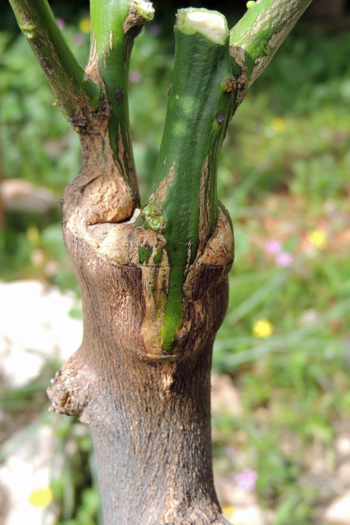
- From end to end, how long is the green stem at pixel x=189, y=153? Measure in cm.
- approx. 13.8 centimeters
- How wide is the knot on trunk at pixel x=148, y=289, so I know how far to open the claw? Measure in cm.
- approx. 6.8 centimeters
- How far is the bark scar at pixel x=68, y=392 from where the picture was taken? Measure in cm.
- approx. 40.6 centimeters
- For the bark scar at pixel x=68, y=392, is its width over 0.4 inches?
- yes
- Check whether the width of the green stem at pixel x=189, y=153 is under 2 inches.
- yes
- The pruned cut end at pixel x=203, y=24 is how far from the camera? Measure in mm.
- approx. 314 millimeters
